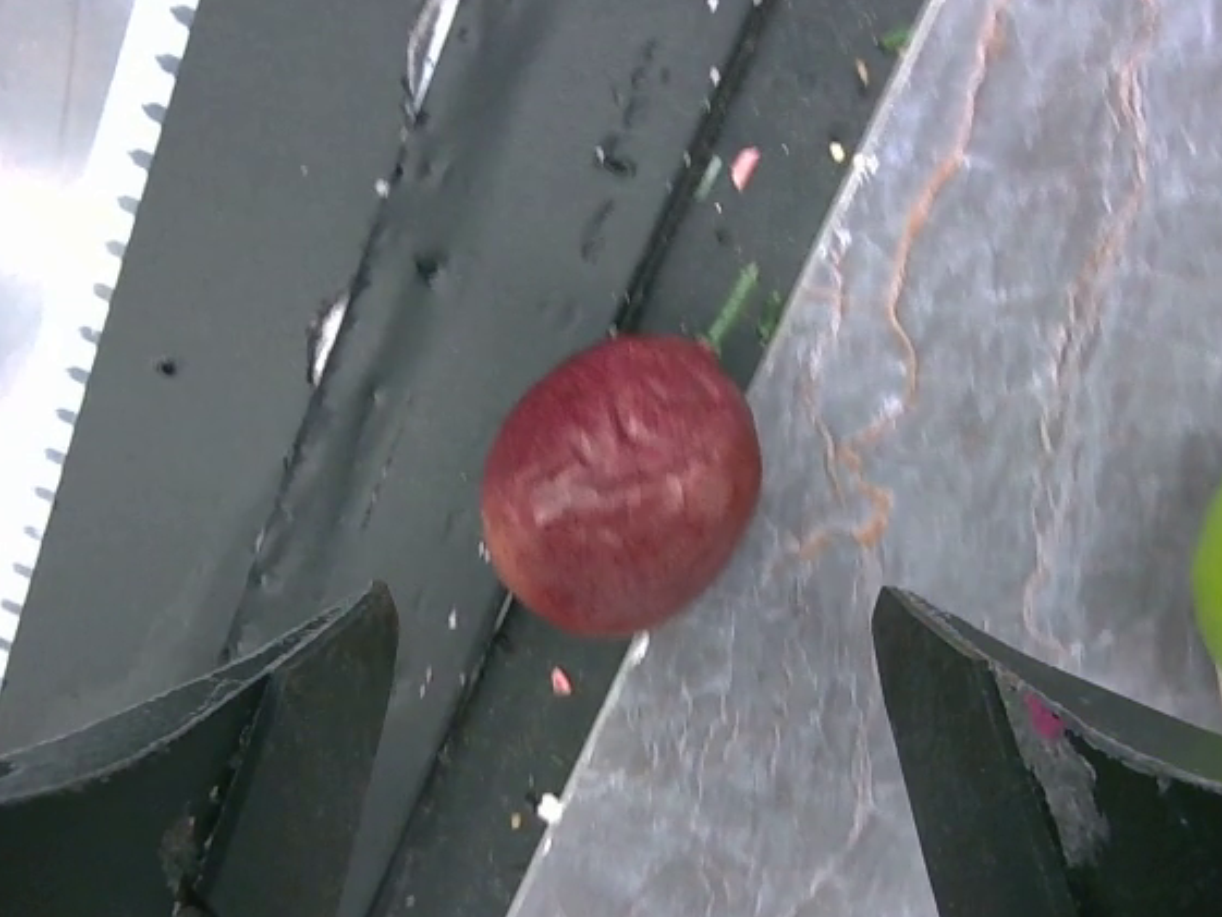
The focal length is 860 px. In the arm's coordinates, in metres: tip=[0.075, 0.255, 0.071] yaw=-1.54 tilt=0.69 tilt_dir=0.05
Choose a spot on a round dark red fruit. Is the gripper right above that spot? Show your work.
Round dark red fruit: at (619, 486)
Spot straight below the gripper: (636, 590)
Error right in the image ≈ -0.003 m
Error up in the image ≈ 0.021 m
Image right, in the arm's axes = (cos(yaw), sin(yaw)) = (cos(-1.54), sin(-1.54)) = (0.031, -1.000)
Image up, in the arm's axes = (-sin(yaw), cos(yaw)) = (1.000, 0.031)
Move = error right · image right + error up · image up = -0.003 · (0.031, -1.000) + 0.021 · (1.000, 0.031) = (0.021, 0.004) m
New position = tip + move = (0.075, 0.255) + (0.021, 0.004) = (0.096, 0.259) m
Length of the move = √(0.021² + 0.004²) = 0.021 m
Lined up (within 0.02 m)? 0.021 ≥ 0.02, so no
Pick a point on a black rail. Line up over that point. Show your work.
Black rail: at (388, 303)
Spot straight below the gripper: (636, 590)
Error right in the image ≈ -0.059 m
Error up in the image ≈ 0.058 m
Image right, in the arm's axes = (cos(yaw), sin(yaw)) = (cos(-1.54), sin(-1.54)) = (0.031, -1.000)
Image up, in the arm's axes = (-sin(yaw), cos(yaw)) = (1.000, 0.031)
Move = error right · image right + error up · image up = -0.059 · (0.031, -1.000) + 0.058 · (1.000, 0.031) = (0.056, 0.061) m
New position = tip + move = (0.075, 0.255) + (0.056, 0.061) = (0.131, 0.316) m
Length of the move = √(0.056² + 0.061²) = 0.083 m
Already lined up (within 0.02 m)? 0.083 ≥ 0.02, so no
